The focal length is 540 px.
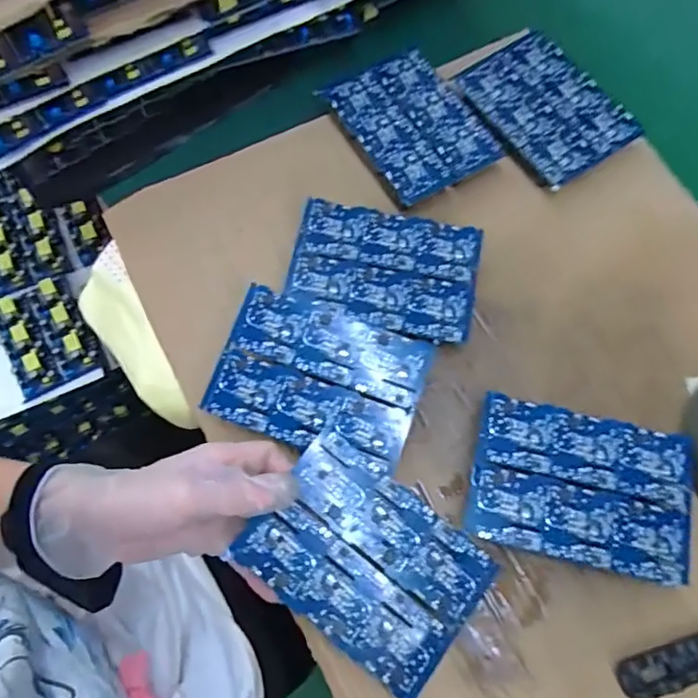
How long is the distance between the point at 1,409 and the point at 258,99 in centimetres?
43.5

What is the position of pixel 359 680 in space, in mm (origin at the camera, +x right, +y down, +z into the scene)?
(6, 202, 320)

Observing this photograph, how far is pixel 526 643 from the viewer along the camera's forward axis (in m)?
0.33

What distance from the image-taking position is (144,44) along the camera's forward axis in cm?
41.7

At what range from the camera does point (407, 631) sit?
0.31m

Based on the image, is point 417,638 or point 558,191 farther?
point 558,191

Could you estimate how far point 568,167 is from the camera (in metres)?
0.45

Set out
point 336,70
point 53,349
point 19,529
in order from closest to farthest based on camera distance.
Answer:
1. point 19,529
2. point 336,70
3. point 53,349

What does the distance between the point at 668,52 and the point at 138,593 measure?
0.86 m

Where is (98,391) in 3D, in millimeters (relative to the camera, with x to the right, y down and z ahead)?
(-326, 55, 689)

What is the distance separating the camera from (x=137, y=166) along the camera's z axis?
0.47 metres

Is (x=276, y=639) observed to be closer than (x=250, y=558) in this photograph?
No

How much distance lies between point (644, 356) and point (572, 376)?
53 millimetres

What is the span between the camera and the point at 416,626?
0.31 meters

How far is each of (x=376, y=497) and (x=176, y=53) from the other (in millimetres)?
372

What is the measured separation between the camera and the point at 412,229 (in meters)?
0.42

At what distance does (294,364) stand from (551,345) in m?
0.19

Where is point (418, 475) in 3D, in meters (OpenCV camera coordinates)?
(0.047, 0.086, 0.366)

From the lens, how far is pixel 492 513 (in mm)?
340

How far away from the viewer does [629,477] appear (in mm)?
353

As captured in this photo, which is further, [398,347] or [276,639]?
[276,639]

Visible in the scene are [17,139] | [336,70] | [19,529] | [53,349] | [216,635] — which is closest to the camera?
[19,529]

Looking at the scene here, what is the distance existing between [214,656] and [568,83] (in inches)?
22.82
